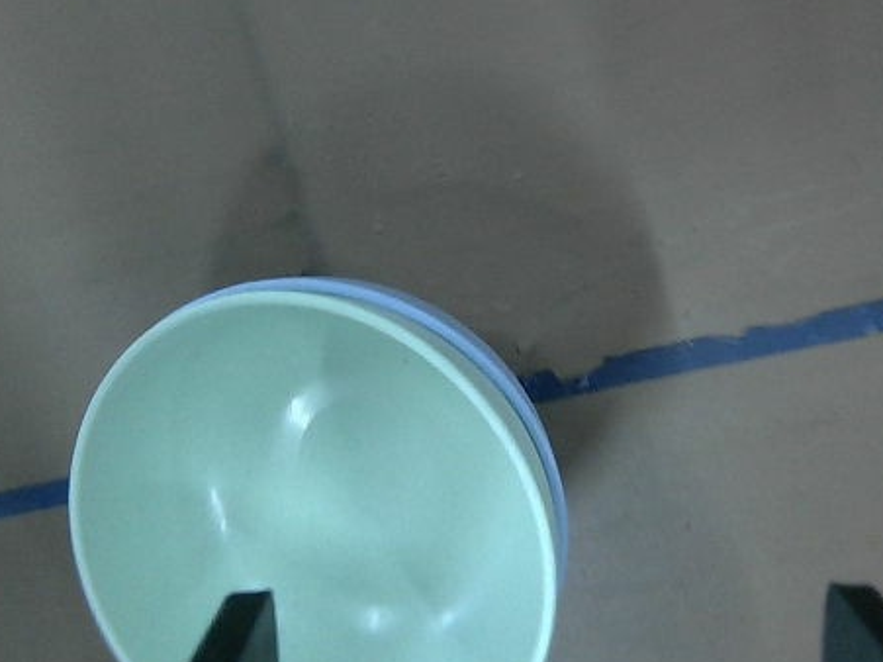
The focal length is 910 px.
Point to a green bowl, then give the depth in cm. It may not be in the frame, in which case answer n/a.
x=308, y=516, 29.0 cm
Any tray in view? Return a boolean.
False
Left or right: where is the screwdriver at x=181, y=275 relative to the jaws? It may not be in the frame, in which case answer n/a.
n/a
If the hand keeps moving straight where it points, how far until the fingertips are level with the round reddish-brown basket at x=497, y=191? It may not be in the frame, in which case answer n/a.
n/a
